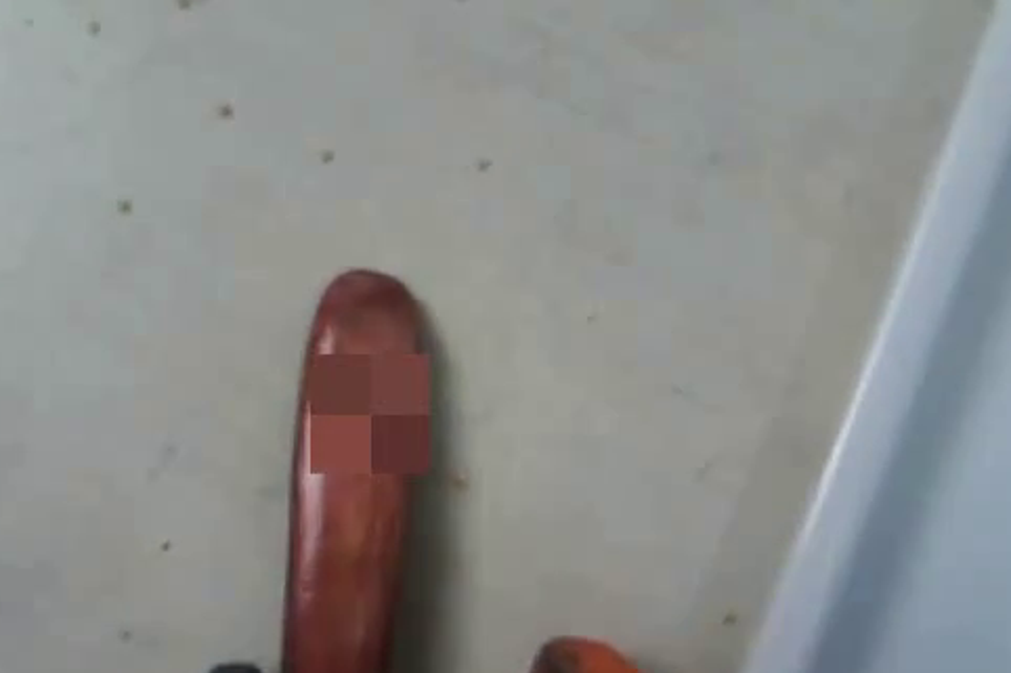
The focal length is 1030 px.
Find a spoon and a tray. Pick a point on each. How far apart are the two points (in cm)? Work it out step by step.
Spoon: pixel (355, 533), depth: about 11.0 cm
Tray: pixel (917, 470), depth: about 12.0 cm
Gap in the image plane: about 6.5 cm
Depth gap = 12.0 - 11.0 = 1.0 cm
Straight-line distance = sqrt(gap in the image plane^2 + depth gap^2) = sqrt(6.5^2 + 1.0^2) = 6.6 cm
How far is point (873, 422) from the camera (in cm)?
12.0
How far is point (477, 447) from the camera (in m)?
0.125
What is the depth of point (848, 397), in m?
0.124
